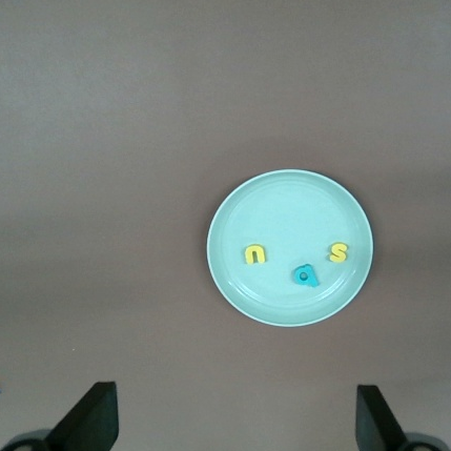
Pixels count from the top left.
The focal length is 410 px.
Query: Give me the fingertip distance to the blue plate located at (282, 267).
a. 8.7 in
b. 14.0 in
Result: b
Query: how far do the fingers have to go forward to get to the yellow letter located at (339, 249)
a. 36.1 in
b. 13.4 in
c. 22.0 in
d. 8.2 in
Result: b
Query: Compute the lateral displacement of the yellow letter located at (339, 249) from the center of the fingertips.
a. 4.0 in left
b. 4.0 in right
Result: b
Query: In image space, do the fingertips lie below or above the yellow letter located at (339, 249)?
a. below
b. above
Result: a
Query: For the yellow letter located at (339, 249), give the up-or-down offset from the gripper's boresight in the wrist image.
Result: 0.6 in up
